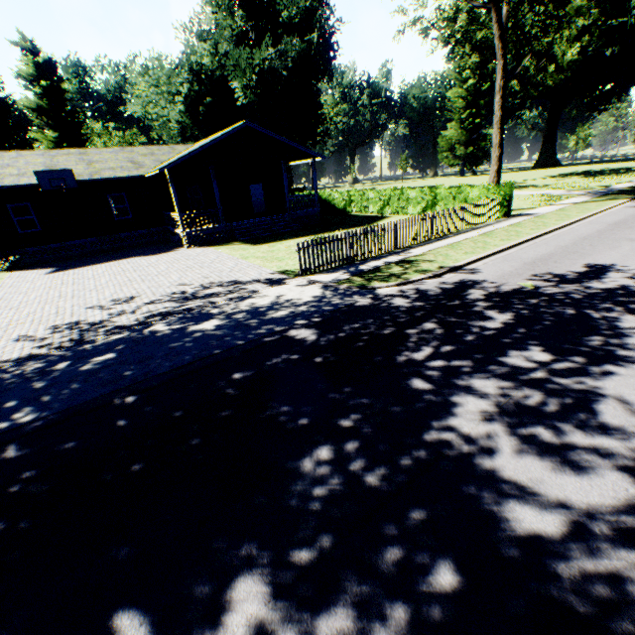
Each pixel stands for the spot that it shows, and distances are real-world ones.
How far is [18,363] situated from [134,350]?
2841 millimetres

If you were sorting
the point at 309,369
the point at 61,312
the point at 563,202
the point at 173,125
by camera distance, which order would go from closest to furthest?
1. the point at 309,369
2. the point at 61,312
3. the point at 563,202
4. the point at 173,125

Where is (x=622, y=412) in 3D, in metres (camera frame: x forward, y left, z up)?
(4.38, -4.20, -1.31)

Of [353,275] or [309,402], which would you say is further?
[353,275]

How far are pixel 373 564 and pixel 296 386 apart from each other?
299 cm

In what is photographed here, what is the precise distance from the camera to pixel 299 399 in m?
5.29

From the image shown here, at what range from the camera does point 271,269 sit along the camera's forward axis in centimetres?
1323

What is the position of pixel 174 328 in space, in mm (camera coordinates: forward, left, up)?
(8406, 3796, -302)

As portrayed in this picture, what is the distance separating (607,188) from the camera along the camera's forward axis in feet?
86.3

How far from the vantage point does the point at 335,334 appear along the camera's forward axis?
7.23 meters

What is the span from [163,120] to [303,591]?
54416 millimetres

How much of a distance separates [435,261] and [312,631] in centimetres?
1101

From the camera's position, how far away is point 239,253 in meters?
16.9

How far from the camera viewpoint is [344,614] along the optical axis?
8.75 ft

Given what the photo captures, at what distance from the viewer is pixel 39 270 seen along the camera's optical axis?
1797cm

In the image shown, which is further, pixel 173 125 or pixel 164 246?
pixel 173 125

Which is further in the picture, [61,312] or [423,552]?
[61,312]

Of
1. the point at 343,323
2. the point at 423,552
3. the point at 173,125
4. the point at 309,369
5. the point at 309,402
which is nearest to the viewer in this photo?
the point at 423,552

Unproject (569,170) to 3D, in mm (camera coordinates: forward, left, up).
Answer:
(54500, -43174, 25291)

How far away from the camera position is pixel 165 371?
21.2 feet

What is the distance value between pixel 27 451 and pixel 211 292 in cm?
706

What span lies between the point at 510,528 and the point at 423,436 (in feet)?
4.44

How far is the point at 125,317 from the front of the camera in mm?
9641
